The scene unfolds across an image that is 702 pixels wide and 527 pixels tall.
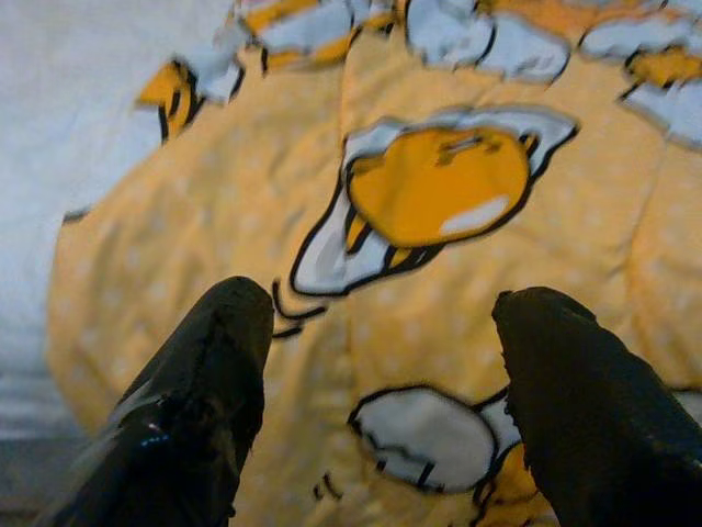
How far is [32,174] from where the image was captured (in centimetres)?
36.5

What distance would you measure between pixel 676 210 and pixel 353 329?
0.228 metres

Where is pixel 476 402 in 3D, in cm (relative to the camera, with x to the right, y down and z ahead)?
(7.6, 8.5, 26.7)

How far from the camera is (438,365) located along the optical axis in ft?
0.876

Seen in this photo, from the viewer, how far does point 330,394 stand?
0.277 metres

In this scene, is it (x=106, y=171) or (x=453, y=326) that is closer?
(x=453, y=326)

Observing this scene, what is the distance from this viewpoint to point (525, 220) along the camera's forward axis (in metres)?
0.292

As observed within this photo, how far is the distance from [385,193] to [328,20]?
26.9cm

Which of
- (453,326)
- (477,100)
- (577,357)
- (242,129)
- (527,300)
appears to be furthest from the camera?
(477,100)

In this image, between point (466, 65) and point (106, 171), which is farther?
point (466, 65)

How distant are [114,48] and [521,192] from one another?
495mm

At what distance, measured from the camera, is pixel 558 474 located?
7.5 centimetres

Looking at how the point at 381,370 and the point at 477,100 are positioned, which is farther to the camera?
the point at 477,100

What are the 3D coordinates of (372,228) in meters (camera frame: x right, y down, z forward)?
(0.015, -0.021, 0.289)

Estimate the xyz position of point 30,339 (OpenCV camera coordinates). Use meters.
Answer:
(-0.213, 0.052, 0.298)

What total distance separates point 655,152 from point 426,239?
0.640ft

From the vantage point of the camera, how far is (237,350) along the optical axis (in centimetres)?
7.7

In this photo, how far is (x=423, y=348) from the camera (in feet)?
0.875

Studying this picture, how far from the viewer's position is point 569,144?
33.7 cm

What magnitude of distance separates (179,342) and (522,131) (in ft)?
1.115

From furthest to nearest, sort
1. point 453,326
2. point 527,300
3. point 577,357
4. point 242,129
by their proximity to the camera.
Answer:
point 242,129, point 453,326, point 527,300, point 577,357

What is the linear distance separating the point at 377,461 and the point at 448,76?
0.332 meters

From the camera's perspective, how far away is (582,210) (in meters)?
0.297
